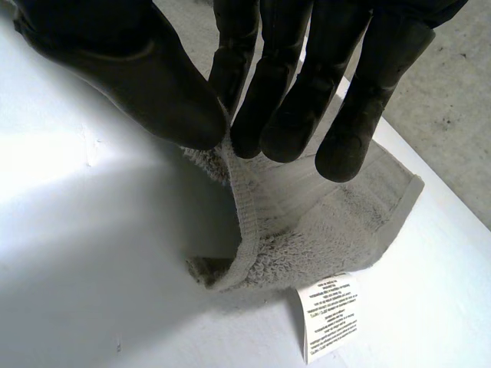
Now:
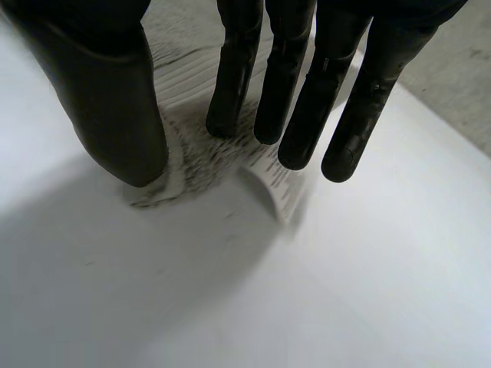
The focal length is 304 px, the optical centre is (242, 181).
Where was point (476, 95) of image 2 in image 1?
out of view
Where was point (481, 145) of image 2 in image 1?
out of view
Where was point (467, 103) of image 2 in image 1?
out of view
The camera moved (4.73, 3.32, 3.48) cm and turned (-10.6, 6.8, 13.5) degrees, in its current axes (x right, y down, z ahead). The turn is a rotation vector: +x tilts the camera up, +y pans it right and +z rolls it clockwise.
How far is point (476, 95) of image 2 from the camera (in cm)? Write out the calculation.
Same point in image 1: out of view, so can't triangulate
Depth ≈ 52.7 cm
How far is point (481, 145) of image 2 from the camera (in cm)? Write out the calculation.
Same point in image 1: out of view, so can't triangulate
Depth ≈ 55.6 cm
